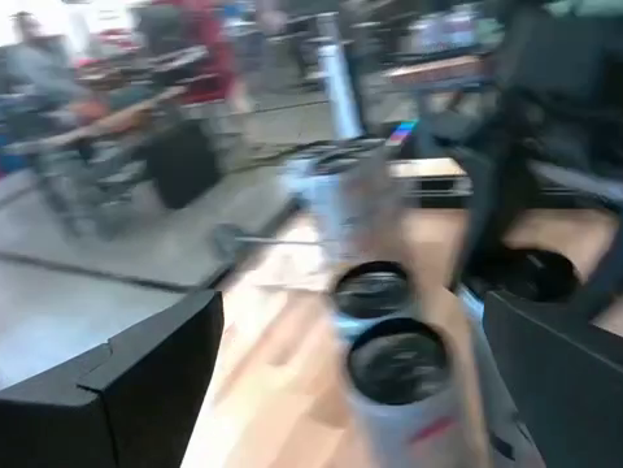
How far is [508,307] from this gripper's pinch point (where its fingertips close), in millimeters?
36

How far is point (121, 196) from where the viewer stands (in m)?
3.567

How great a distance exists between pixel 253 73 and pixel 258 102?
1.143 ft

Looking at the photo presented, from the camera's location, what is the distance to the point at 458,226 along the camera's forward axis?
1.854 ft

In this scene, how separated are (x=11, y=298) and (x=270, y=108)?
134.19 inches

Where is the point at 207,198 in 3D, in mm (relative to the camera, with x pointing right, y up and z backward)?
(-874, 299, -3549)

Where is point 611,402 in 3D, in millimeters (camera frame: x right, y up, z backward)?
(48, -27, -65)

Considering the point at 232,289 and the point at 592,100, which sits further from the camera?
the point at 232,289

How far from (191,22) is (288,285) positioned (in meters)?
4.354

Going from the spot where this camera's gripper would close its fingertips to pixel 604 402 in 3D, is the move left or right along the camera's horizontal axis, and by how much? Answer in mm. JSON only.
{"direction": "right", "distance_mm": 35}

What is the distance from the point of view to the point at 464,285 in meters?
0.228

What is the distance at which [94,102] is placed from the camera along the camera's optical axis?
3.413 m

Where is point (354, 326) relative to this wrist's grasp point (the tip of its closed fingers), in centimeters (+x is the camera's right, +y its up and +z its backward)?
(1.2, -3.2, -12.5)

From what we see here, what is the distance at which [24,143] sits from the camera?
10.381 feet

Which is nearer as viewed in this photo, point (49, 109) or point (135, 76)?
point (49, 109)

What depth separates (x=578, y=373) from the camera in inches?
2.84

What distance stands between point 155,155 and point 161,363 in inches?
138.09

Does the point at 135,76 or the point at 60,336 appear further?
the point at 135,76

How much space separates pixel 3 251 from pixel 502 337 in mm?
4701

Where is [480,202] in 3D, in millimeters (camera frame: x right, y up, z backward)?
(93, 17, -228)

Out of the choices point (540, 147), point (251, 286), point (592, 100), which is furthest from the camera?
point (251, 286)

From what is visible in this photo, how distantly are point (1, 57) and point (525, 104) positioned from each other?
4.252 m

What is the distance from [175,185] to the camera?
3.438m

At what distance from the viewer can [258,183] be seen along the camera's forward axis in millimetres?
3519

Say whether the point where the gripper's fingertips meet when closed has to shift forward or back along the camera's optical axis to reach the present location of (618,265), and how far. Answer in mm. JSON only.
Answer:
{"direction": "forward", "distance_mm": 63}

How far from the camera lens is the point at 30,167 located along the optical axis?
3.361m

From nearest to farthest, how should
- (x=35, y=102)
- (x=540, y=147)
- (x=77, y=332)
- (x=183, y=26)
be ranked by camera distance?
(x=540, y=147), (x=77, y=332), (x=35, y=102), (x=183, y=26)
